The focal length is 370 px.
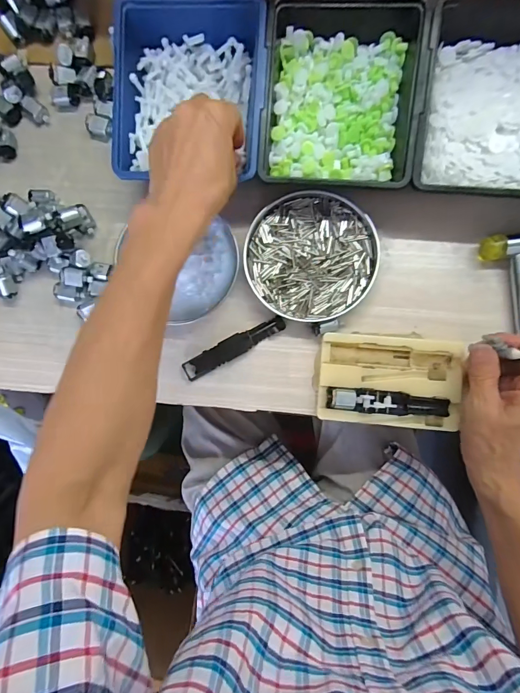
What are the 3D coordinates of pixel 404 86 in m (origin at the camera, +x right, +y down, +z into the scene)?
(0.138, -0.249, 0.367)

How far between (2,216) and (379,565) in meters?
0.55

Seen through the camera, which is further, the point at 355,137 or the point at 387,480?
the point at 387,480

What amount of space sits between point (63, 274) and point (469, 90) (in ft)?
1.47

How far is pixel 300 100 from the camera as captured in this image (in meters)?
0.37

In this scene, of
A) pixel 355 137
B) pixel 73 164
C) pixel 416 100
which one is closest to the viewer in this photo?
pixel 416 100

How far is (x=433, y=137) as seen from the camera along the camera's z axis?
1.181ft

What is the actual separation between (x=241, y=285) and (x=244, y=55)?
0.23 m

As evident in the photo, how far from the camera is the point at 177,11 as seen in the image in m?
0.37

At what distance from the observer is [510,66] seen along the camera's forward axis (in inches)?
14.33

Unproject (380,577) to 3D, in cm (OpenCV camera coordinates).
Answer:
(12.3, 23.8, 36.9)

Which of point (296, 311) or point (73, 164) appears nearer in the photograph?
point (296, 311)

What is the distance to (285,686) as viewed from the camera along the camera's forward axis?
0.24 meters

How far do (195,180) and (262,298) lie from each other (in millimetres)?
144

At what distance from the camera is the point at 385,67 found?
14.66 inches

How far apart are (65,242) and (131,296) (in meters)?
0.19

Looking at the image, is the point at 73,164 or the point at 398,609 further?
the point at 73,164

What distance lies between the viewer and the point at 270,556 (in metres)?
0.39

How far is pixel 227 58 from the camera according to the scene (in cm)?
39.0

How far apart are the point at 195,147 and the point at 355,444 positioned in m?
0.38

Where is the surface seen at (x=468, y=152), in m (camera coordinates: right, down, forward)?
(0.197, -0.182, 0.361)

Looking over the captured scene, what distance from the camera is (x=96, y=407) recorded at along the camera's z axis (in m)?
0.23

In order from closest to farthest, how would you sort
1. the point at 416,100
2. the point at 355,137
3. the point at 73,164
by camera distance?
the point at 416,100 → the point at 355,137 → the point at 73,164
